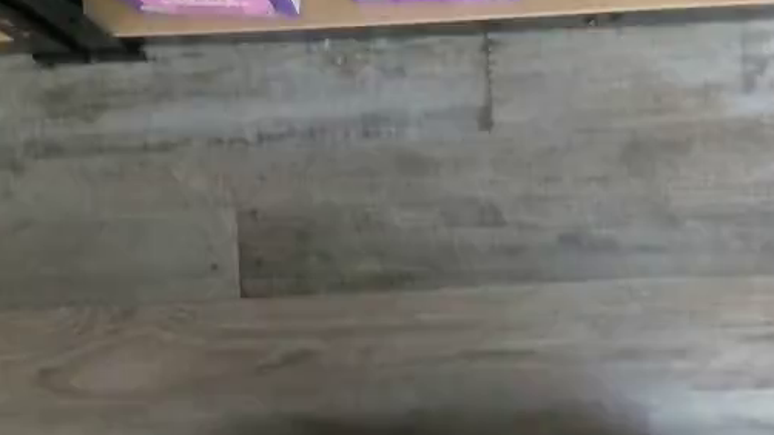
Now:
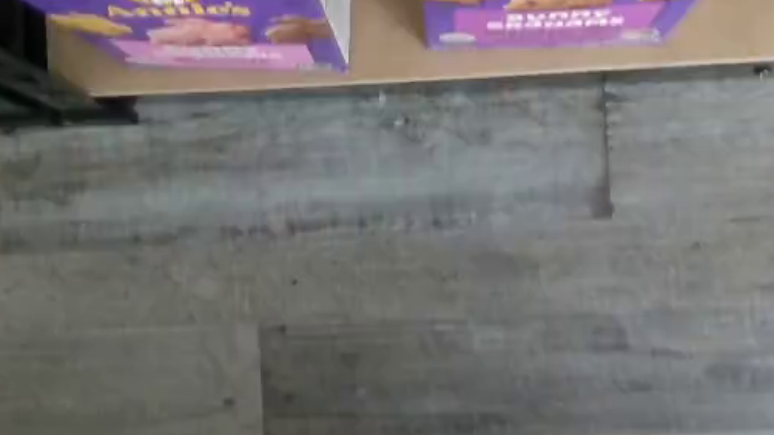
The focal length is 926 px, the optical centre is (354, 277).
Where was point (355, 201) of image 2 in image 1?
[307, 118]
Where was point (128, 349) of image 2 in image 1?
[140, 228]
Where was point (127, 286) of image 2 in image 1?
[138, 181]
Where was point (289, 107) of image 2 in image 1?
[258, 48]
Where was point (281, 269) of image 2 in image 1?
[253, 168]
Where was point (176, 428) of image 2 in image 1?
[176, 285]
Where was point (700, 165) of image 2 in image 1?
[555, 91]
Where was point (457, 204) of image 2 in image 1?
[381, 120]
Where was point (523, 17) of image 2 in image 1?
out of view
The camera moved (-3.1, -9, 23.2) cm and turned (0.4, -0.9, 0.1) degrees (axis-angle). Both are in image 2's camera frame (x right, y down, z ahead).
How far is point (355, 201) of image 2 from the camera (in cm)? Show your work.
Same point in image 1: (307, 118)
Lens distortion: small
Corrected for the turn = (307, 118) rotated by (-0.4, 0.9, -0.1) degrees = (321, 125)
Disparity in y = 125 - 201 = -76 px
Pixels from centre = 125 - 277 = -152 px
Depth = (focal length * move down - pixels from centre * move ahead) / disparity = (926 * (-9) - (-152) * 23.2) / (-76) = (-8334 - (-3526.4)) / (-76) = -4807.6 / (-76) = 63.3 cm
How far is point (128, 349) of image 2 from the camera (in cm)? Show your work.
Same point in image 1: (140, 228)
Lens distortion: small
Corrected for the turn = (140, 228) rotated by (-0.4, 0.9, -0.1) degrees = (155, 235)
Disparity in y = 235 - 349 = -114 px
Pixels from centre = 235 - 277 = -42 px
Depth = (focal length * move down - pixels from centre * move ahead) / disparity = (926 * (-9) - (-42) * 23.2) / (-114) = (-8334 - (-974.4)) / (-114) = -7359.6 / (-114) = 64.6 cm
